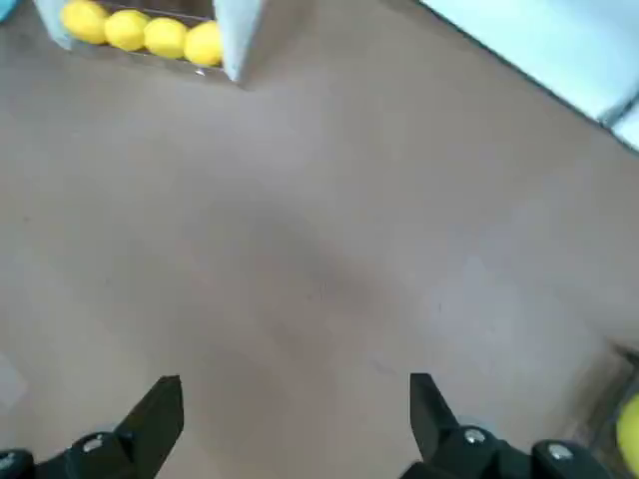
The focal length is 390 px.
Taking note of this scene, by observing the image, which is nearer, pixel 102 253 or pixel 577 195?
pixel 577 195

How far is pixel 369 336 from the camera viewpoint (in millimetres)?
519

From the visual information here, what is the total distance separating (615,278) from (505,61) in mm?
316

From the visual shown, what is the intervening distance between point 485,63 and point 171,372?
0.634 m

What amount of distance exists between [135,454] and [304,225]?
18.13 inches

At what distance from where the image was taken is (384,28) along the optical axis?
0.570m

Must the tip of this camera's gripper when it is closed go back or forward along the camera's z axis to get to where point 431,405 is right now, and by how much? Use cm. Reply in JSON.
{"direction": "back", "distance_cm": 4.2}

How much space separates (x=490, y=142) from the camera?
0.516m

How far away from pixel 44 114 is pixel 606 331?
36.74 inches

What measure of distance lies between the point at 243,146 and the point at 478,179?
0.347 metres

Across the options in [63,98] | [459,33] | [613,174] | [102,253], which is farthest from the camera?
[63,98]

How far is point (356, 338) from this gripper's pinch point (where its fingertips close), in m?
0.379

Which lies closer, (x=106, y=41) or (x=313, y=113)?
(x=313, y=113)

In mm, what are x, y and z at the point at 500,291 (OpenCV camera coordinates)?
(228, 64, 489)

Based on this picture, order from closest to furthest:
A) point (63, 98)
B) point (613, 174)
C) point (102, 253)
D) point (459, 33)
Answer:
point (613, 174) < point (459, 33) < point (102, 253) < point (63, 98)

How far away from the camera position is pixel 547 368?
466 mm

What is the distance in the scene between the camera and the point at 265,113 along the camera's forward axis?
59.6 cm

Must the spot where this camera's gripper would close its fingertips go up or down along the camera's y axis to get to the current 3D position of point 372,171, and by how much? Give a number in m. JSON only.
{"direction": "up", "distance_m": 0.154}

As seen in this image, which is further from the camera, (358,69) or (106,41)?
(106,41)

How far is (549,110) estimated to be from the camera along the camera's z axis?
0.503 metres

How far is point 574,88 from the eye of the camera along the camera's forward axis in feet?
1.640

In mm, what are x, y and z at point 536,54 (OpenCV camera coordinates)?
(290, -252, 515)

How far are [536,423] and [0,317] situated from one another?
0.832 meters

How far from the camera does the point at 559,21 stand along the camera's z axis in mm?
513

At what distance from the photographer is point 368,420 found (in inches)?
19.86

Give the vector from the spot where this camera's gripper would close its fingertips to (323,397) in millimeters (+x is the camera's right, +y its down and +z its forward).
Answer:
(13, 157, 366)

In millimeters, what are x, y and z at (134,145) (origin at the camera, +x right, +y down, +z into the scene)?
(-311, -160, 640)
